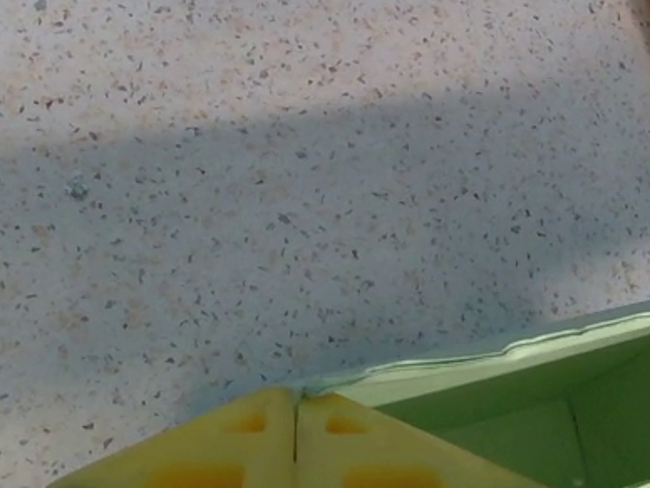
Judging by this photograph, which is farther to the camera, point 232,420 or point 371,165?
point 371,165

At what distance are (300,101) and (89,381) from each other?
12.6 centimetres

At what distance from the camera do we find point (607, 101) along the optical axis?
0.303 meters

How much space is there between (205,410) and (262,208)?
0.071 meters

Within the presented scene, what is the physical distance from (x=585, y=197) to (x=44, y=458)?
0.757 feet

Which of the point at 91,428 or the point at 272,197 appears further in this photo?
the point at 272,197

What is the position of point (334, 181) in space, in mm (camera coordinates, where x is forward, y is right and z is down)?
(247, 3, -24)

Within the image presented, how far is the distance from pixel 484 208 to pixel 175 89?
131 millimetres

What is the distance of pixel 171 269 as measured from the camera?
21.9cm

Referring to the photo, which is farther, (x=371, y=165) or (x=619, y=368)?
(x=371, y=165)

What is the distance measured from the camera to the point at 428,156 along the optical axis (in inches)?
10.38

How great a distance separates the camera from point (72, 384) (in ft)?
0.660

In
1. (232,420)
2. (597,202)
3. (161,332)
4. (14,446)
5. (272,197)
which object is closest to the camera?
(232,420)

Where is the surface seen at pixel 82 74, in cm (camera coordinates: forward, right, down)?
(22.4, -8.7, -6.0)

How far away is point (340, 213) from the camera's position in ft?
0.804

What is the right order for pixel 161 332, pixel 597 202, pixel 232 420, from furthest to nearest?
pixel 597 202
pixel 161 332
pixel 232 420

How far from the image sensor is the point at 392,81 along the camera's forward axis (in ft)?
0.876

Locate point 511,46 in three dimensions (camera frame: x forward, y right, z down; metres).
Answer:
(0.292, 0.084, -0.089)

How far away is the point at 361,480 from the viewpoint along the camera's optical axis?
0.073 m

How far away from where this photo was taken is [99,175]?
218 millimetres

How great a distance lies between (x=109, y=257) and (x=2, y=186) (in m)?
0.042

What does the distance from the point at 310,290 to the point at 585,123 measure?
0.506 feet

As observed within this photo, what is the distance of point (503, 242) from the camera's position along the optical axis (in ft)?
0.872
